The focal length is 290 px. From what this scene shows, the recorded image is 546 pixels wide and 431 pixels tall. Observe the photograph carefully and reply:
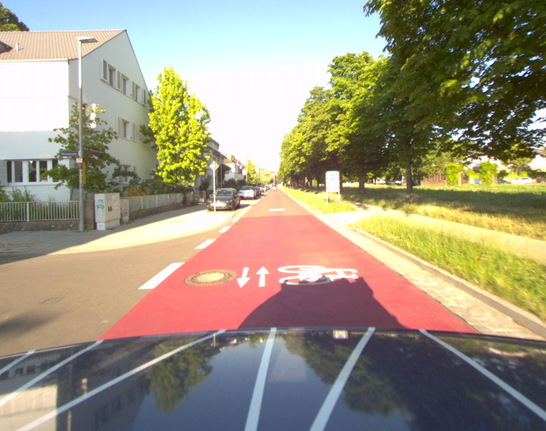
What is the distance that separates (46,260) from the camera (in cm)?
804

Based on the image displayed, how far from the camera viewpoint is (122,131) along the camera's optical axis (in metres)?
18.2

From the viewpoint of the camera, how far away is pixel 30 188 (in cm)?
1342

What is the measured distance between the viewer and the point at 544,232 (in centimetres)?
777

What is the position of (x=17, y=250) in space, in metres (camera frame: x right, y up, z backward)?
(-7.82, -1.02, -9.06)

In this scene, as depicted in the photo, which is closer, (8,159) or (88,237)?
(88,237)

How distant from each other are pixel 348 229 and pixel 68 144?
11.6 meters

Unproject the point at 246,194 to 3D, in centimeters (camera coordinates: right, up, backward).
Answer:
(-306, 244, -3294)

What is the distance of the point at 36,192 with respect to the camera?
13434 millimetres

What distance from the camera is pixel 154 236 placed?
1070cm

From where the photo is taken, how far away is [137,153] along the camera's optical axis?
65.0 ft

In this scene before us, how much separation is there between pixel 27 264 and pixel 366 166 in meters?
27.2

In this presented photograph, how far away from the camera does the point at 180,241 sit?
1009 centimetres

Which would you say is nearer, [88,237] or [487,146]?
[88,237]

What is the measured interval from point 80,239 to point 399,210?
14162 mm

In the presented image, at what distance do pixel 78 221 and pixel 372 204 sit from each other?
15994mm

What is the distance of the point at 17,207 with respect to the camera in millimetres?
10885

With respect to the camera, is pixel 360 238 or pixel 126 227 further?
pixel 126 227

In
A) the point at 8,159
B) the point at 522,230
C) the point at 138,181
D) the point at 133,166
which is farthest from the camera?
the point at 133,166

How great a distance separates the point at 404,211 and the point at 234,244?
384 inches

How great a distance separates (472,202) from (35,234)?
21601mm

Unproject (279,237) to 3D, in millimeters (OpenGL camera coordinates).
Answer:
(191, -690, -9580)

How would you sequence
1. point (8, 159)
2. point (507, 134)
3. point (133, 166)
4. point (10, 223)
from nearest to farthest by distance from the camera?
point (507, 134)
point (10, 223)
point (8, 159)
point (133, 166)
